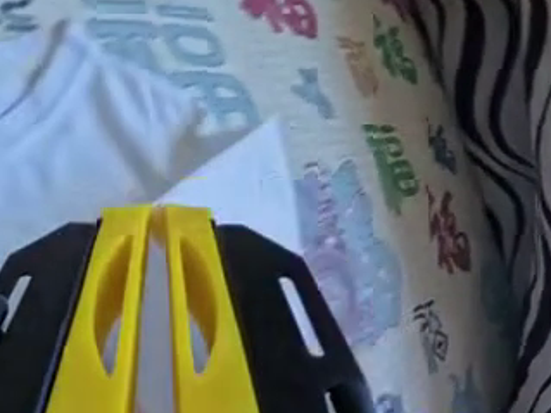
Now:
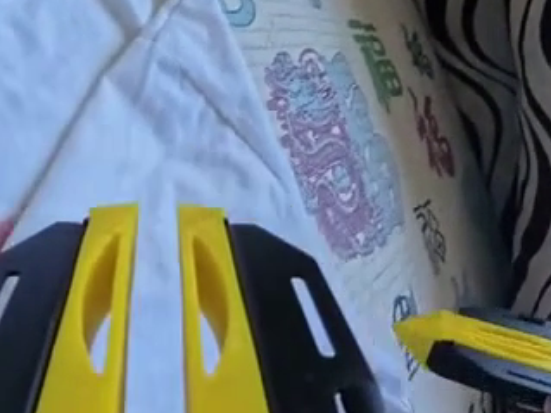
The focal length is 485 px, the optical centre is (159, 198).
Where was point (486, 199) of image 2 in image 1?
[506, 292]
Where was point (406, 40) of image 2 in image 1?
[429, 135]
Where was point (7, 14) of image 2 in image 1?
[29, 156]
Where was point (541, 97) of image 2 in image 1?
out of view
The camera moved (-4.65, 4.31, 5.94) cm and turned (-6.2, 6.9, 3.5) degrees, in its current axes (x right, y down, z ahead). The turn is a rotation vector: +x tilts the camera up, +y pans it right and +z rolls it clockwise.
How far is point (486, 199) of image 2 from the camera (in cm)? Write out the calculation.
In image 1: (506, 292)
Lens distortion: too large to triangulate
Depth by eye ≈ 70.0 cm
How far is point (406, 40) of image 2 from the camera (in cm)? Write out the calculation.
In image 1: (429, 135)
Lens distortion: too large to triangulate
Depth by eye ≈ 65.9 cm
